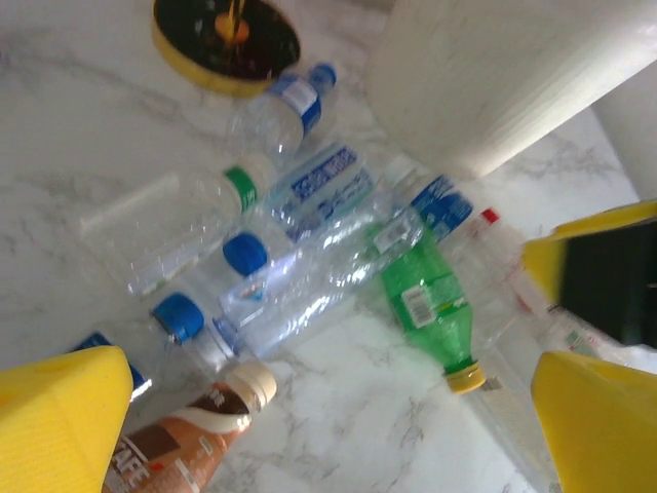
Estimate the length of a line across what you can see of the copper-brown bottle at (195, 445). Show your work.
Actual span ≈ 4.3 cm
Opposite edges: (174, 410), (213, 475)
Span in the image = √((213 - 174)² + (475 - 410)²) = 76 px
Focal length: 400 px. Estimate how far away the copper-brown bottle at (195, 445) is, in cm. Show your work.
Distance = focal length · actual span / span in the image = 400 · 4.3 / 76 = 22.6 cm
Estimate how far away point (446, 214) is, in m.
0.370
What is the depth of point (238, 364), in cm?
29.7
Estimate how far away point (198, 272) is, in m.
0.313
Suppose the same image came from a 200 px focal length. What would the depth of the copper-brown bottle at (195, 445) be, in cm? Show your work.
Distance = focal length · actual span / span in the image = 200 · 4.3 / 76 = 11.3 cm
